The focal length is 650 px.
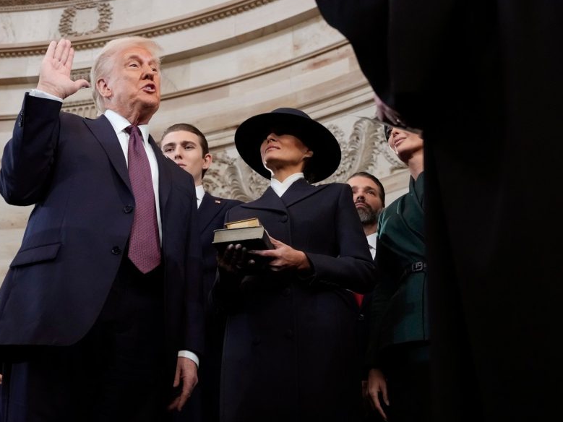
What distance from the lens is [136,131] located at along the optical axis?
7.52 ft

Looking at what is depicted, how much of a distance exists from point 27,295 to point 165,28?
5.66 meters

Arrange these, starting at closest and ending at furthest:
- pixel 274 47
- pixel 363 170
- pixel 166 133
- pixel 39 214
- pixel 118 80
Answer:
pixel 39 214 < pixel 118 80 < pixel 166 133 < pixel 363 170 < pixel 274 47

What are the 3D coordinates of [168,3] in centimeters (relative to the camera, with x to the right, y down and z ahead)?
(-129, -236, 745)

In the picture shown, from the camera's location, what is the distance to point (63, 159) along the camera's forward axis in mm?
2028

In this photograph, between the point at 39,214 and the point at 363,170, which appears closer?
the point at 39,214

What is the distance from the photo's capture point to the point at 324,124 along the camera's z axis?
216 inches

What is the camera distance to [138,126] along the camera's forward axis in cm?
235

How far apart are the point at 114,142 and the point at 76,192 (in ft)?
0.85

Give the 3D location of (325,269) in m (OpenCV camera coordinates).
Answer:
(0.15, 0.19, 2.16)

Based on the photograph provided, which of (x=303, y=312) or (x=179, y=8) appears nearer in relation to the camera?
(x=303, y=312)

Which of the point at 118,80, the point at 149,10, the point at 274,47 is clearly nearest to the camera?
the point at 118,80

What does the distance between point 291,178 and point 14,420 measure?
1.36 metres

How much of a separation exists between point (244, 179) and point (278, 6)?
185 centimetres

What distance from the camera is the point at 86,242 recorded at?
6.14 feet

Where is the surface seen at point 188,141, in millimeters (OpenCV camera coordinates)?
(-498, -375, 3509)

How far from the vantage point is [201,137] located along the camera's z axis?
11.9ft

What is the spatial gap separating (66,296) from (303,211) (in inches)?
38.6

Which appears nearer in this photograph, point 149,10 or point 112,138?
point 112,138

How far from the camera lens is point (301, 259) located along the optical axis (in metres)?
2.13

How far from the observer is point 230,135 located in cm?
598

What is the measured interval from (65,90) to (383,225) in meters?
1.20

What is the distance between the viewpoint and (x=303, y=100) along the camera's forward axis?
574 cm
